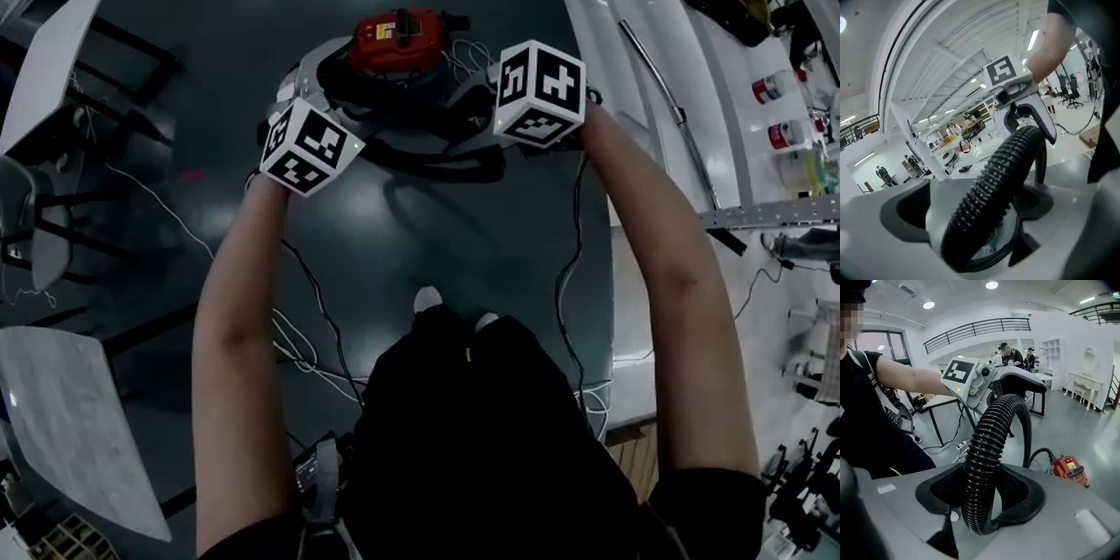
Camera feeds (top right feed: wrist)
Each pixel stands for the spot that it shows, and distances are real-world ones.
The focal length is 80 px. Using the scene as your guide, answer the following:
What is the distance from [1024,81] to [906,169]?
5692 mm

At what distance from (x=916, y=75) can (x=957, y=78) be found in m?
1.390

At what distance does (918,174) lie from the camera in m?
3.690

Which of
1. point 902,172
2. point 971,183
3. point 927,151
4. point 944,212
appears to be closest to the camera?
point 944,212

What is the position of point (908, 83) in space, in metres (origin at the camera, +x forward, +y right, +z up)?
(1.338, -1.734, 1.440)

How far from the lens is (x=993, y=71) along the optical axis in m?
0.146

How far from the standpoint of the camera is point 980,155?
1.358m

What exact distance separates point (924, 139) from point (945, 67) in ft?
6.779

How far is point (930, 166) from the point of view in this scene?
166.6 cm

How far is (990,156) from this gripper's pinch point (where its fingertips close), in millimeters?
1095

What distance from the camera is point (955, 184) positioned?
4.941 ft

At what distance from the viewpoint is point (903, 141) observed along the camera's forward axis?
3851 mm

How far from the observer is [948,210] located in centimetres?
98.0

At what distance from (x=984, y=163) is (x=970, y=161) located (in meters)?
0.674

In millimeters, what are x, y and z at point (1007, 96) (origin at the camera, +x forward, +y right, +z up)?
(154, 57, 87)

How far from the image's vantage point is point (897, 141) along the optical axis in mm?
3496

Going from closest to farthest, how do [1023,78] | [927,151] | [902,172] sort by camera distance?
[1023,78] < [927,151] < [902,172]

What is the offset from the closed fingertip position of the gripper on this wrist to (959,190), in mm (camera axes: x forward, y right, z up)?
(1181, -339, -857)

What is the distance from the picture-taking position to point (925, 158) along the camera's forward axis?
1.596 meters

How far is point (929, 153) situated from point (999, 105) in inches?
77.38

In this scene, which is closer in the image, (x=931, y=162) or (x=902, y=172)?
(x=931, y=162)

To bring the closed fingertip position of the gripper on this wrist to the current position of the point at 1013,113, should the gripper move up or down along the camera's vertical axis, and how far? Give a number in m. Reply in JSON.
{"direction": "up", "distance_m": 0.112}

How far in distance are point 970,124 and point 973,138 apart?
0.189 metres

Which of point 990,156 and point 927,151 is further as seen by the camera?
point 927,151

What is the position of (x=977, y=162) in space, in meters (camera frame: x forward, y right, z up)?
(1.246, -0.043, -0.342)

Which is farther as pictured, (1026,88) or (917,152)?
(917,152)

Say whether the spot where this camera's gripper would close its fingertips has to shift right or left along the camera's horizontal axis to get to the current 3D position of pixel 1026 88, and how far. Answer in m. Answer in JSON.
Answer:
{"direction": "right", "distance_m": 0.104}
